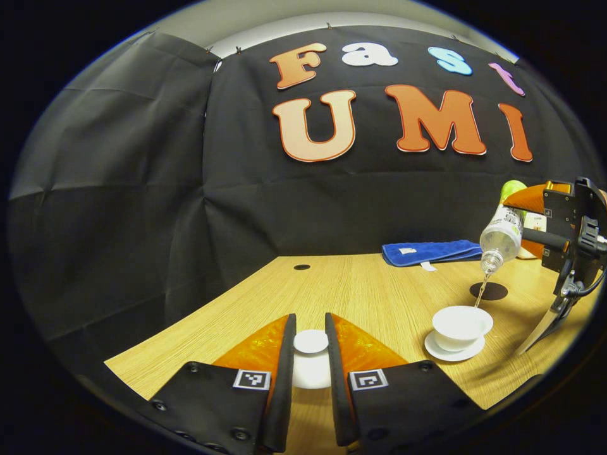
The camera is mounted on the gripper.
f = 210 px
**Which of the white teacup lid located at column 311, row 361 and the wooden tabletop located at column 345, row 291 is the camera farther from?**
I'd go with the wooden tabletop.

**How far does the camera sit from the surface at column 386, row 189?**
The camera is 68.9 centimeters from the surface at column 386, row 189.

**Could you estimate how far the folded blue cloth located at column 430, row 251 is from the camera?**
It's 60.4 centimeters away.

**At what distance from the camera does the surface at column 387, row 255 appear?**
Roughly 68.9 centimeters.

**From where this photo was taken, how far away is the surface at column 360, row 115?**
Looks like 63.9 centimeters.

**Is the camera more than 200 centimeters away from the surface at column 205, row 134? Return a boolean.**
False

